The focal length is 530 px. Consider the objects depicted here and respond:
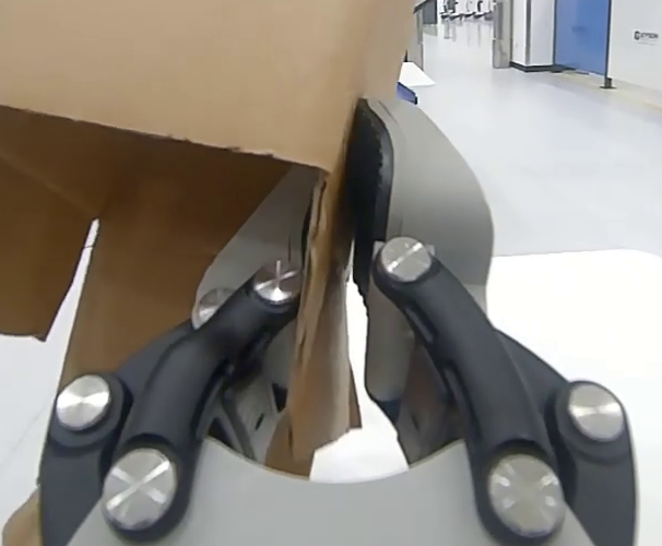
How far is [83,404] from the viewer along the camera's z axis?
0.077 m

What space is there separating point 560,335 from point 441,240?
23.89 inches

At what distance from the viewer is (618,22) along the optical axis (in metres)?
4.639

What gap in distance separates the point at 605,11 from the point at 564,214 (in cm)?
344.8

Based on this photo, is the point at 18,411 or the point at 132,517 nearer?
the point at 132,517

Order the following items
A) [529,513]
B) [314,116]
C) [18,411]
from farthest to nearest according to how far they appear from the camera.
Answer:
[18,411]
[314,116]
[529,513]

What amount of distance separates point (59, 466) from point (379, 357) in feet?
0.174

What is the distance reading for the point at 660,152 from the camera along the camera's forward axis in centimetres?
347.0

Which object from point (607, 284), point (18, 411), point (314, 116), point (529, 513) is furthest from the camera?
point (18, 411)

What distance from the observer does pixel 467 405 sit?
77 mm

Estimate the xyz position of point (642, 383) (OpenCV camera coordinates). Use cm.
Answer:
(32.1, 10.9, 56.6)

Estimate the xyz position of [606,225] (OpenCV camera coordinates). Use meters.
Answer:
(1.376, -0.231, 2.562)

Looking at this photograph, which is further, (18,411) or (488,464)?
(18,411)

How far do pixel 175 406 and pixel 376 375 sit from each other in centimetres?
4.0

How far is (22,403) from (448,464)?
195.5 cm

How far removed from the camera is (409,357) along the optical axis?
0.309 ft

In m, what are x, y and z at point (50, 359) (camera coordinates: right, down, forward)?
(-0.958, 0.304, 1.928)

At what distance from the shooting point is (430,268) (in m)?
0.088

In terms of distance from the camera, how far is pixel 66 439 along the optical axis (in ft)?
0.247

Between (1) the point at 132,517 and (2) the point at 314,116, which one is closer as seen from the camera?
(1) the point at 132,517

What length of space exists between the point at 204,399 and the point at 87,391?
0.017 metres

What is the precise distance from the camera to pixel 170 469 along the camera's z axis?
69mm

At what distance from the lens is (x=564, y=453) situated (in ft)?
0.245
